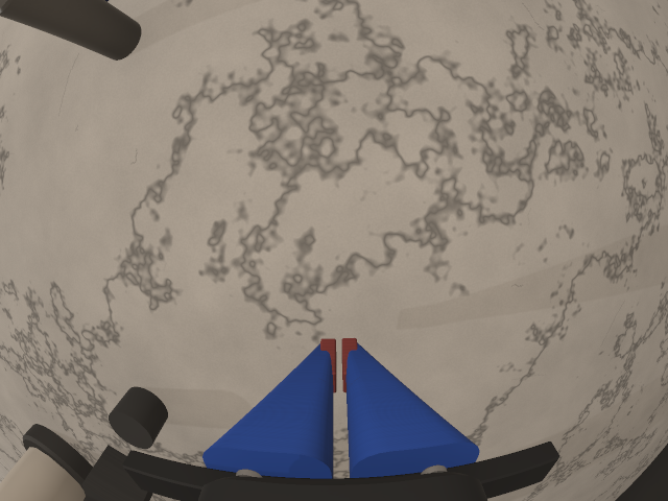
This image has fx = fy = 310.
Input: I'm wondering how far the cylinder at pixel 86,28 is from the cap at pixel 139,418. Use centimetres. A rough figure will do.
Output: 16 cm
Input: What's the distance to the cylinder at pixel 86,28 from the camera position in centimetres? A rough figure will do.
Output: 6 cm
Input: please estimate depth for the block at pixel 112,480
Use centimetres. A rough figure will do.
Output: 12 cm
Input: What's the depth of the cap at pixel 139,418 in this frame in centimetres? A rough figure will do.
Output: 11 cm
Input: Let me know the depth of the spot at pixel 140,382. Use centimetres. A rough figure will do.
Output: 13 cm
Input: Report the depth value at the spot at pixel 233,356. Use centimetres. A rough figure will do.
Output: 12 cm
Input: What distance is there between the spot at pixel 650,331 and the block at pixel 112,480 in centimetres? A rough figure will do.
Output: 38 cm
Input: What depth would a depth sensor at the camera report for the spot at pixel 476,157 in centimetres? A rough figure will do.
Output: 10 cm
